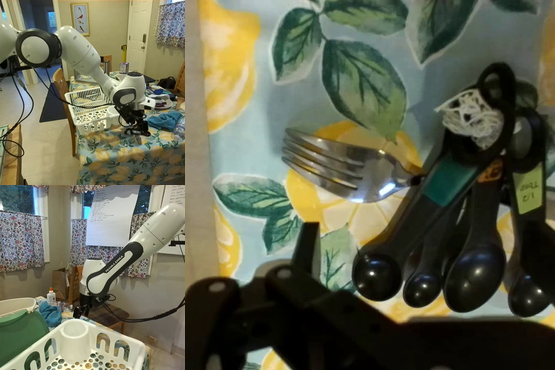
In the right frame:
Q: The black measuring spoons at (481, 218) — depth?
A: approximately 20.0cm
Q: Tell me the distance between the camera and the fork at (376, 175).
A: approximately 18.9cm
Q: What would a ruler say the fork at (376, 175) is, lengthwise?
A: approximately 6.8cm
